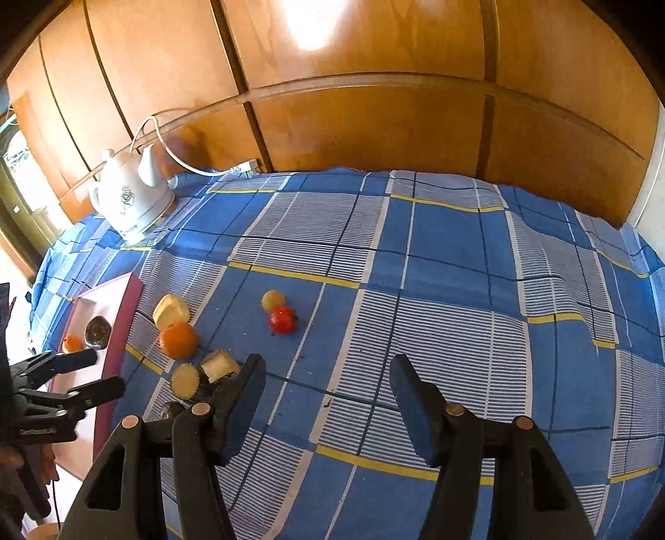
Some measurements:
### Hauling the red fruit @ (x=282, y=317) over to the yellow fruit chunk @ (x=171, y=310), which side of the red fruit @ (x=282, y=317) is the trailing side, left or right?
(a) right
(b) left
a

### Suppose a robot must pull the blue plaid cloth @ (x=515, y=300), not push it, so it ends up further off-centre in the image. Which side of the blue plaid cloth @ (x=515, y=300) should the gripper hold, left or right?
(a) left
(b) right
b

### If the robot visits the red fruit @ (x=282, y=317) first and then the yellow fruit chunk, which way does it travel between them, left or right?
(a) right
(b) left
b

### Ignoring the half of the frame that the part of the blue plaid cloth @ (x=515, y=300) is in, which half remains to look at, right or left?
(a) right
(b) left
b

